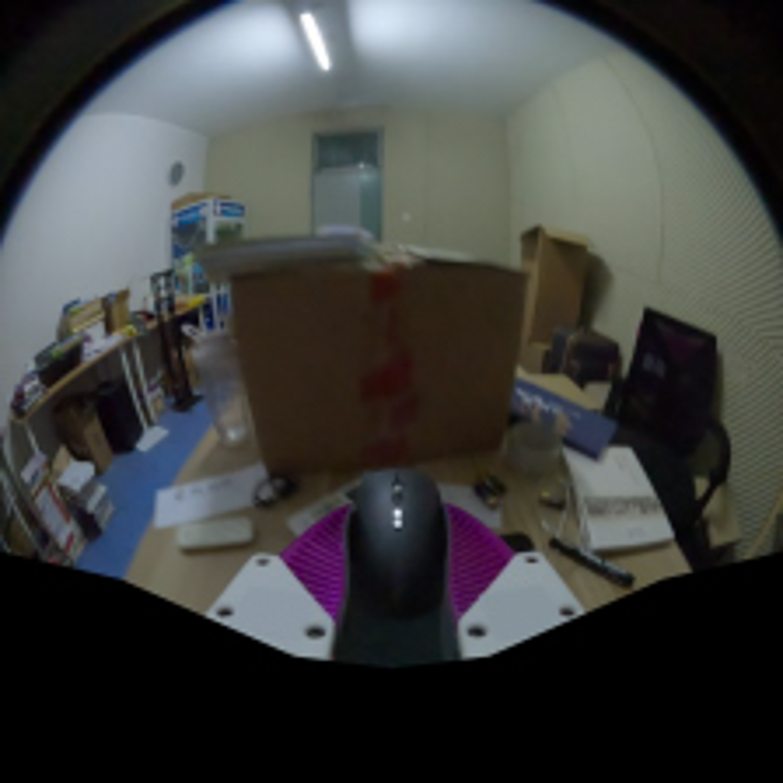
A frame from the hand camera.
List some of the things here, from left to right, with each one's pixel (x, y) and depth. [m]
1. white paper sheet: [204, 498]; 0.393 m
2. clear plastic bottle: [214, 354]; 0.448 m
3. brown cardboard box: [347, 361]; 0.393 m
4. brown cardboard box: [533, 354]; 1.994 m
5. clear plastic cup: [533, 449]; 0.499 m
6. brown cardboard box: [554, 260]; 1.711 m
7. blue book: [585, 431]; 0.521 m
8. white book: [616, 501]; 0.356 m
9. black marker pen: [616, 575]; 0.244 m

